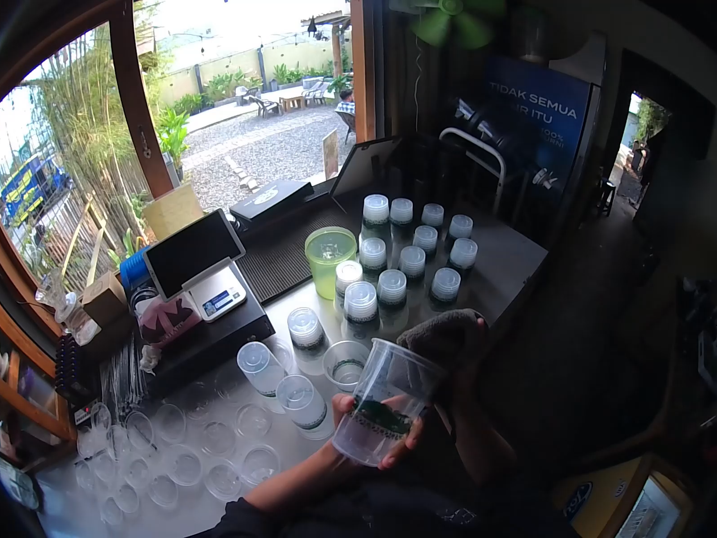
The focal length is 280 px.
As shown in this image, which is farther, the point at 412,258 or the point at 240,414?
the point at 412,258

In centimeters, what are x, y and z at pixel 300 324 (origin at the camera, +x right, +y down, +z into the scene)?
(-10.3, 9.9, 47.8)

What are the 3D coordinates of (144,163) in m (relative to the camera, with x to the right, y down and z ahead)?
(-0.622, -0.300, 0.575)

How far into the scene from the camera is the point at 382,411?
22.1 cm

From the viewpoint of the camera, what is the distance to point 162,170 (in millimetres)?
617

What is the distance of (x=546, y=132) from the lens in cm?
84.7

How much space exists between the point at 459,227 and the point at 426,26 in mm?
607

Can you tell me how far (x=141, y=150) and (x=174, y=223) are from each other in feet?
0.815

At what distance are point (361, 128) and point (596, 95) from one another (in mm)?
974

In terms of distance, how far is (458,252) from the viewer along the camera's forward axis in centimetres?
60.0

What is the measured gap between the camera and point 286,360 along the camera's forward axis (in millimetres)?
592

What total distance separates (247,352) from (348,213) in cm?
66.3

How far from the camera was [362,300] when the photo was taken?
49.6cm

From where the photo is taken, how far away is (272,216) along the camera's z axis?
3.485 feet

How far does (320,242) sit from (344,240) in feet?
0.216

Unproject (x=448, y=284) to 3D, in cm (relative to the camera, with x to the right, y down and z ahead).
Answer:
(19.2, 3.3, 56.9)

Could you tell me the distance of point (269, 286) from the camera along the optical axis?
0.733m

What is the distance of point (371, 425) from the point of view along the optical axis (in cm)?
21.6

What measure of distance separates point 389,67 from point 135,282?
1025mm
